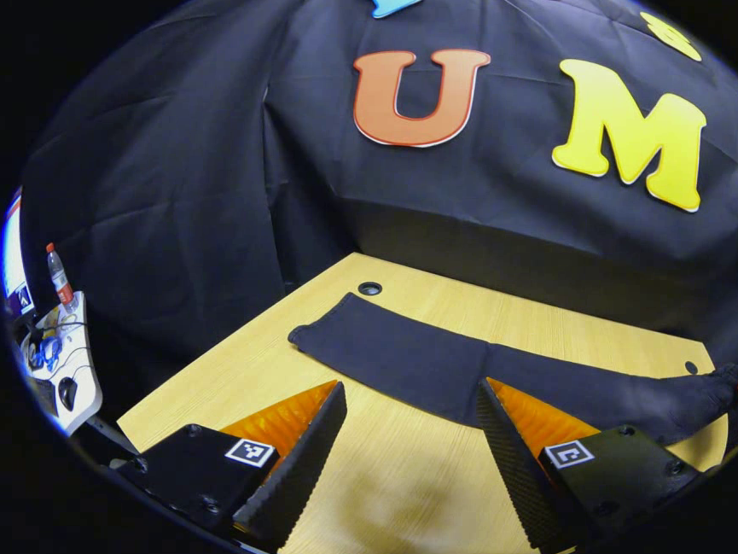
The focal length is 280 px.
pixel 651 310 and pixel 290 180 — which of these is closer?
pixel 651 310

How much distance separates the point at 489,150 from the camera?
0.391 meters

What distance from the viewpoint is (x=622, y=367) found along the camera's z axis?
0.299 meters

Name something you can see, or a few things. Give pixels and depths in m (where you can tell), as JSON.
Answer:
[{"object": "worktop", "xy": [404, 494]}, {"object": "jeans", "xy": [438, 362], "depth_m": 0.364}]

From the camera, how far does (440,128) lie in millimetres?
417

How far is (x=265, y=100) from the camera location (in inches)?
20.18

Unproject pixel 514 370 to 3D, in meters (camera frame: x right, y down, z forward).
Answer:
(0.207, 0.159, 0.335)

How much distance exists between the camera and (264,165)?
60.2cm

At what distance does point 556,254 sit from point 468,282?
0.688 feet

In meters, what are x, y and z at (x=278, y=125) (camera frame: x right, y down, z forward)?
(-0.237, -0.407, 0.539)

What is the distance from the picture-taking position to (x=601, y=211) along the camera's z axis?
0.323 m

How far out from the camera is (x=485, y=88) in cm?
33.7

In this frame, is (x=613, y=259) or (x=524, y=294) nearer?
(x=613, y=259)

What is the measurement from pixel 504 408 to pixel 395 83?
593 millimetres

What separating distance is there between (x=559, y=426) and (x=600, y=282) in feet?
1.589

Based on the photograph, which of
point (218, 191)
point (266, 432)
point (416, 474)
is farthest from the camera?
point (218, 191)

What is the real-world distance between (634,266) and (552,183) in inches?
9.63

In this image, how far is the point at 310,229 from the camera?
27.51 inches
